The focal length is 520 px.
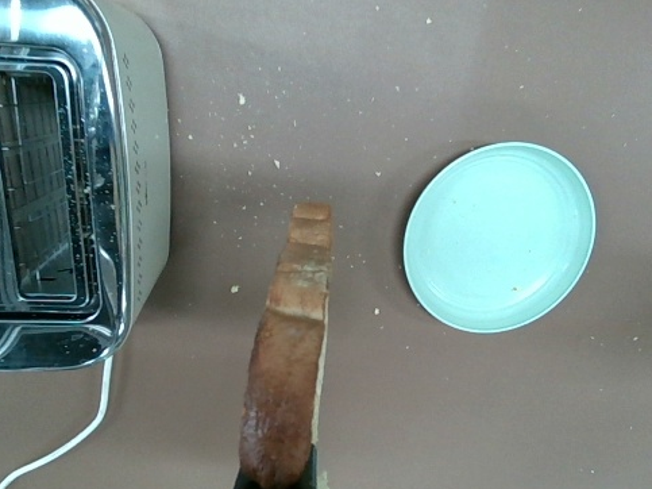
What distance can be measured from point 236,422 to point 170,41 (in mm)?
399

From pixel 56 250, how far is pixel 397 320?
34.8 centimetres

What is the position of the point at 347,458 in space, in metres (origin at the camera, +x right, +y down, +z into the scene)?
(0.026, 0.257, 0.615)

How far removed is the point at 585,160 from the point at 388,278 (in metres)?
0.231

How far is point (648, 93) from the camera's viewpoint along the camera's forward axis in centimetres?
52.6

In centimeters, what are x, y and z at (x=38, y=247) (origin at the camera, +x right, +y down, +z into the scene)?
(-18.8, 0.2, 33.5)

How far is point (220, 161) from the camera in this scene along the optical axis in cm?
49.4

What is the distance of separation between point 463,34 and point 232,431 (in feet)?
1.562

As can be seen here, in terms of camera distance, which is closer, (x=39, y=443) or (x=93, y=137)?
(x=93, y=137)

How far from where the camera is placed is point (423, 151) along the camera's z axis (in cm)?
51.5

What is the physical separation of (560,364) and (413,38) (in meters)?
0.400

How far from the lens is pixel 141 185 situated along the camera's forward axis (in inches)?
13.91

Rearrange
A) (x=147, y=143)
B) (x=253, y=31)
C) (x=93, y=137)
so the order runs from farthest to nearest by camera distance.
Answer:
(x=253, y=31) > (x=147, y=143) > (x=93, y=137)

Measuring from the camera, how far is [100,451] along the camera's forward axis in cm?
57.1

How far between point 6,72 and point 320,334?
259 millimetres

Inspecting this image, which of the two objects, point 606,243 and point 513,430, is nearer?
point 606,243

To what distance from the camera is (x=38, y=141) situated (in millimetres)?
334

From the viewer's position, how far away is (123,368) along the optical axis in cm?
54.4

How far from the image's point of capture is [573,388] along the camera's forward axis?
0.622m

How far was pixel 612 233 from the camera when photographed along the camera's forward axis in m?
0.566

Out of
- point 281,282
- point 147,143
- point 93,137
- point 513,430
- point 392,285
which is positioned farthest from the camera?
point 513,430

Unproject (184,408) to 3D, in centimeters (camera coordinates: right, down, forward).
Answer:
(-15.8, 18.3, 56.8)

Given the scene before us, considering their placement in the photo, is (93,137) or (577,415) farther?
(577,415)
